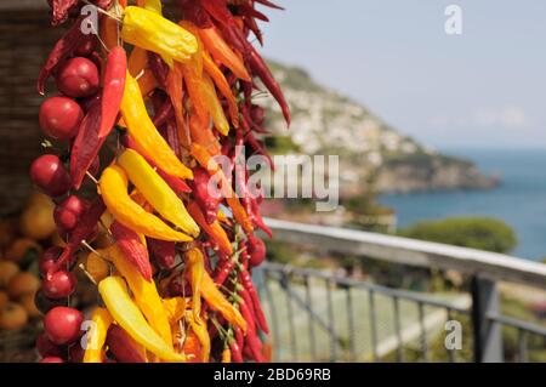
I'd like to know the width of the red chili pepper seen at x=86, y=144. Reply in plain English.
roughly 2.3 cm
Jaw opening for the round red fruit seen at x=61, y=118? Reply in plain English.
About 3.7 cm across.
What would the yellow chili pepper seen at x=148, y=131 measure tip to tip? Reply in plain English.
Looks like 10.1 cm.
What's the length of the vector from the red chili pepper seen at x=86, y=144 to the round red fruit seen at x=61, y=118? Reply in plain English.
Roughly 3.6 cm.
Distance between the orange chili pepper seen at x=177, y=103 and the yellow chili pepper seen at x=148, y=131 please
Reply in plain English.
About 6.6 cm.
